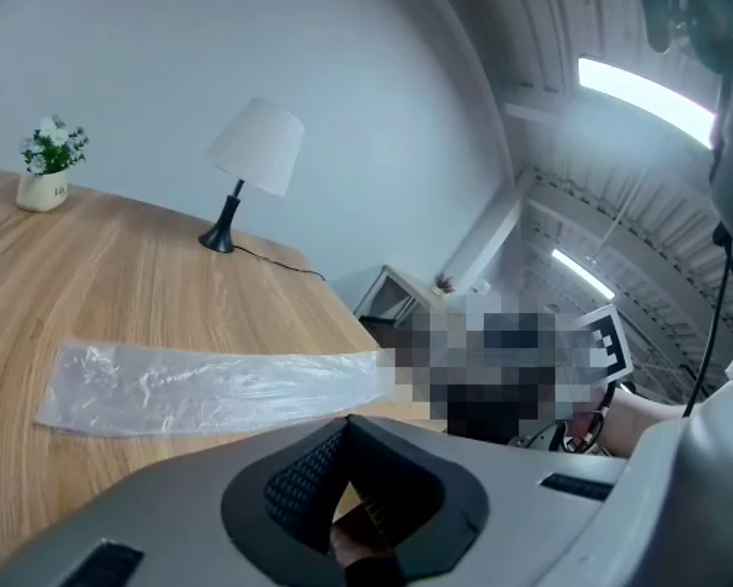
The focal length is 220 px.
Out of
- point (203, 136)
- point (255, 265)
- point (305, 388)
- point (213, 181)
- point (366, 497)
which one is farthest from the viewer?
point (213, 181)

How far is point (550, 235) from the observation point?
341.2 cm

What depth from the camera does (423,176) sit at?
1.65 metres

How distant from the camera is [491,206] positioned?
2551mm

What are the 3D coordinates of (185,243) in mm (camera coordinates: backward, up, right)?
(-416, 119, -419)

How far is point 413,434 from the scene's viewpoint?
0.264ft

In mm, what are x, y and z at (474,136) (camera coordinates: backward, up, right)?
(-1650, 1412, 982)

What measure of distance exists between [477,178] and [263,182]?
7.747 feet

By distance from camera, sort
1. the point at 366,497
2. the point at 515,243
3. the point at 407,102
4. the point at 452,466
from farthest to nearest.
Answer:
the point at 515,243 → the point at 407,102 → the point at 366,497 → the point at 452,466

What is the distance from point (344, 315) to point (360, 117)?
1.21 m

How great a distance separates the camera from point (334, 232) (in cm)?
151.0

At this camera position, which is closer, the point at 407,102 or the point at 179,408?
the point at 179,408

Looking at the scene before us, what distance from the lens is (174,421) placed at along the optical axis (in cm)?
15.3

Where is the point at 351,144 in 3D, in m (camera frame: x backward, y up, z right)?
(-1.188, 0.899, -0.078)

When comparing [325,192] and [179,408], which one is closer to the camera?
[179,408]

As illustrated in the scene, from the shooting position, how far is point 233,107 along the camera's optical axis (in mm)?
721

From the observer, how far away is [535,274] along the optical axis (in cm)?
405.9

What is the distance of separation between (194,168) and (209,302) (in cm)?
91.2

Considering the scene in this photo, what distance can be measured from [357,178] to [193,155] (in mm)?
960

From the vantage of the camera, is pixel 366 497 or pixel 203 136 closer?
pixel 366 497

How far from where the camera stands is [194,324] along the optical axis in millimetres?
269

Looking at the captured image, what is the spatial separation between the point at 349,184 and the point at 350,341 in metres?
1.19

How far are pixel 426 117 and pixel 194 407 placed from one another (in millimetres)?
1877
